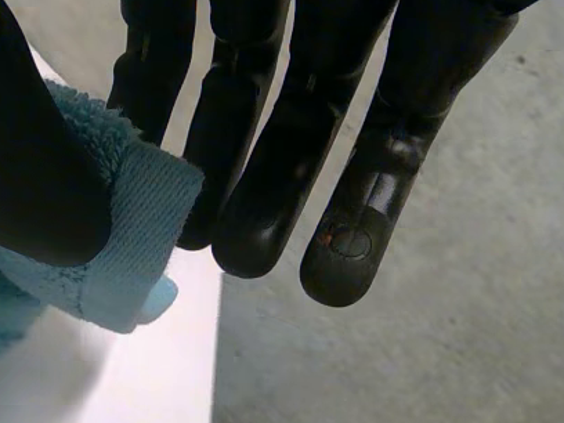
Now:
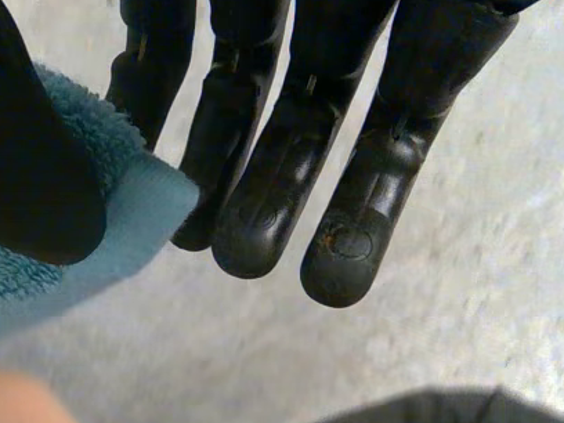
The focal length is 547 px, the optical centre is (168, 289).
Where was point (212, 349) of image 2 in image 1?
out of view
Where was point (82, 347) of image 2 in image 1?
out of view
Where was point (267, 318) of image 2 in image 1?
out of view
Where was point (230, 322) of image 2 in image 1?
out of view
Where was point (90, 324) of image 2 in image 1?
out of view
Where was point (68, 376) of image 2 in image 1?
out of view
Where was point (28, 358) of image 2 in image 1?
out of view
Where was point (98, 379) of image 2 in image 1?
out of view
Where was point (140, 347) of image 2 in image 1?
out of view
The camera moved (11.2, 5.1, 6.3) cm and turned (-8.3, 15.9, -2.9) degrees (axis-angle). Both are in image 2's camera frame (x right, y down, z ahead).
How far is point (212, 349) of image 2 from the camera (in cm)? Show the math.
Match in image 1: out of view, so can't triangulate
Depth: about 88.2 cm
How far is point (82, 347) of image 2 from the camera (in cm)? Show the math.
Match in image 1: out of view, so can't triangulate
Depth: about 85.6 cm
